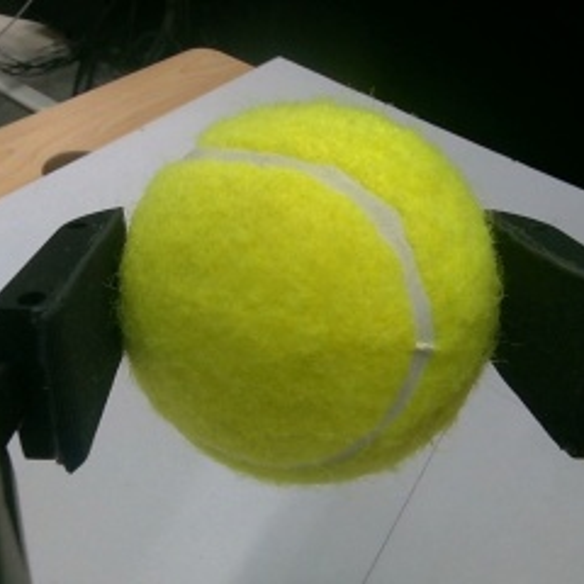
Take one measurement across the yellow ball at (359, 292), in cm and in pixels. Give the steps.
Physical span ~ 6.7 cm
Edge pixels: (122, 292), (500, 292)
Span in the image = 500 - 122 = 378 px
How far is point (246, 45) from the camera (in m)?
1.387
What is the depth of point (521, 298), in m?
0.096
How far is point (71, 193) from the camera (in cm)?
35.0
